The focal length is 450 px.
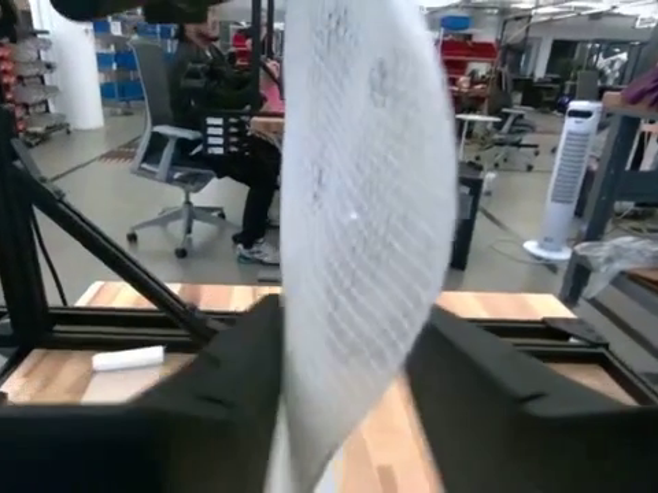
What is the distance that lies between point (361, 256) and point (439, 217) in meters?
0.014

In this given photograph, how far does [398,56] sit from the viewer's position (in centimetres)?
6.8

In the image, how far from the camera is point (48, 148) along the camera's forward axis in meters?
4.291

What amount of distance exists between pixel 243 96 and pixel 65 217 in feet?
5.200

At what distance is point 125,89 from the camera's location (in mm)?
5237

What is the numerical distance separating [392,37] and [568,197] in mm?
2893

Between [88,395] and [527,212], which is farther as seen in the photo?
[527,212]

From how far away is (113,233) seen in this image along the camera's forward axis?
2566 millimetres

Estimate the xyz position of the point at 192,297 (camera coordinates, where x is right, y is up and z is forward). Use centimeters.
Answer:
(-21.2, -7.9, 67.6)

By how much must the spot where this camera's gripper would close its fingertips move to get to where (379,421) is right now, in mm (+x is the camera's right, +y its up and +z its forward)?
(48, -165, 359)

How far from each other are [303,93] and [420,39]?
23 millimetres

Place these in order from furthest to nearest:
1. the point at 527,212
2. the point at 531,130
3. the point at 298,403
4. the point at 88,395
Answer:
the point at 531,130 > the point at 527,212 > the point at 88,395 > the point at 298,403

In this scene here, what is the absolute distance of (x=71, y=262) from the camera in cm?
218.6

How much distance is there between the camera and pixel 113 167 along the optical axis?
12.691 ft

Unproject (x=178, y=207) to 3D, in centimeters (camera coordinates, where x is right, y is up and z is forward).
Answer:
(-93.5, 24.3, 270.1)

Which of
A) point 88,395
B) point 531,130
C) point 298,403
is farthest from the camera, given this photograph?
point 531,130

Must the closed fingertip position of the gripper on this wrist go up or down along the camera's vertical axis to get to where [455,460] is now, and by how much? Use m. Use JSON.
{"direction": "down", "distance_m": 0.019}

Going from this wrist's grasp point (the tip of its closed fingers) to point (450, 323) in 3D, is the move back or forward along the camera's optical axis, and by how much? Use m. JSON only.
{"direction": "back", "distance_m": 0.023}

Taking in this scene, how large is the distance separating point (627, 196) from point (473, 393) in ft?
6.427

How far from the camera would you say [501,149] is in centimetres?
487.9

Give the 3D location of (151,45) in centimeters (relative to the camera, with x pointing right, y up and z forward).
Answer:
(-91.6, 103.5, 221.3)

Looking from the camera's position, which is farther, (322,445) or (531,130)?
(531,130)

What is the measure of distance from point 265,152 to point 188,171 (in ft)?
1.469

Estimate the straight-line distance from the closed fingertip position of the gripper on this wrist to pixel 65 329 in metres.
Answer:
0.566

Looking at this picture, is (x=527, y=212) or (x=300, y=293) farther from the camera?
(x=527, y=212)

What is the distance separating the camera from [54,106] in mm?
4677

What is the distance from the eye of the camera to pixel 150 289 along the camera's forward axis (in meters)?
0.515
